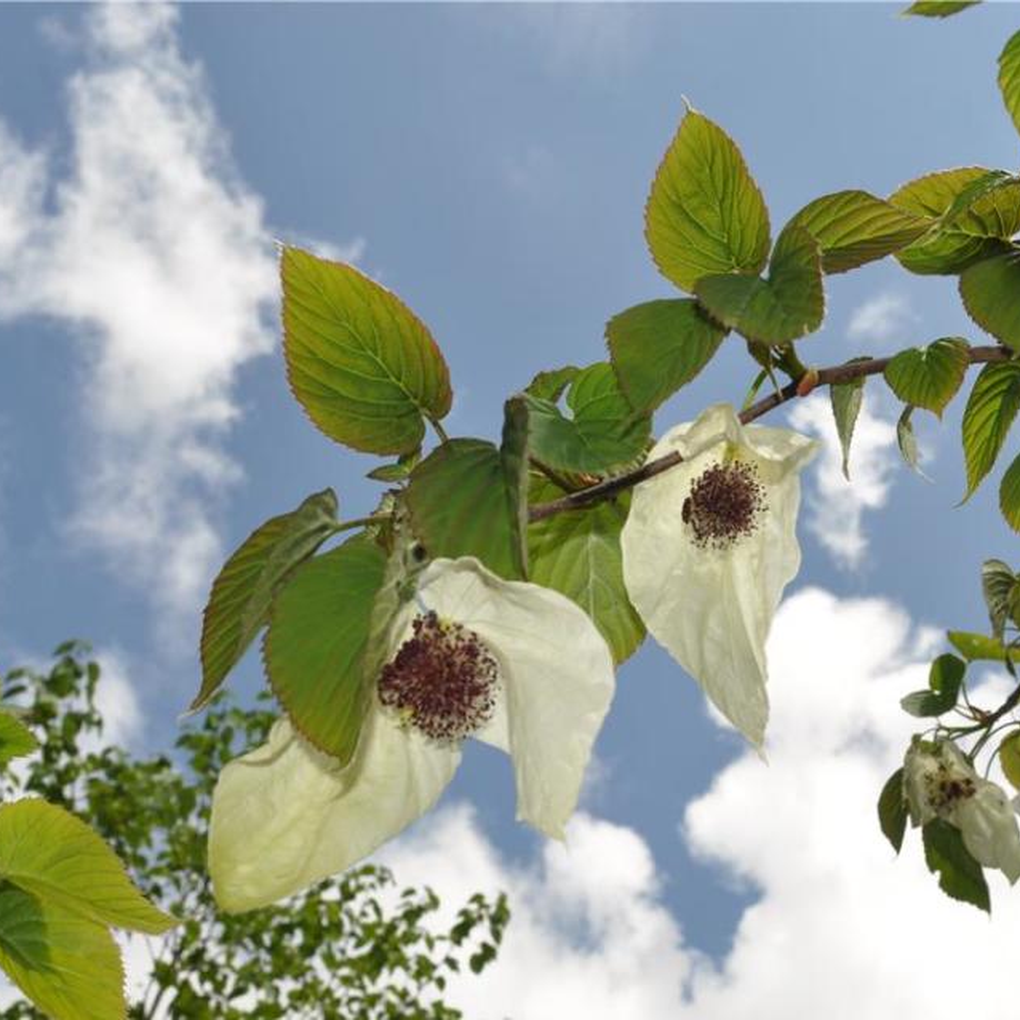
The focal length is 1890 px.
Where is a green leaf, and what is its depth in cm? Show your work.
Location: (256, 585)
Edge pixels: (189, 710), (323, 490)
Size in pixels = √((323 - 189)² + (710 - 490)²) = 258 px
Real size ≈ 7.5 cm
Depth = focal length × real size / size in pixels = 1890 × 7.5 / 258 = 54.9 cm
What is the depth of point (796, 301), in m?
0.53
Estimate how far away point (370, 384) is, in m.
0.55
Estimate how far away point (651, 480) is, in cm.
55.0
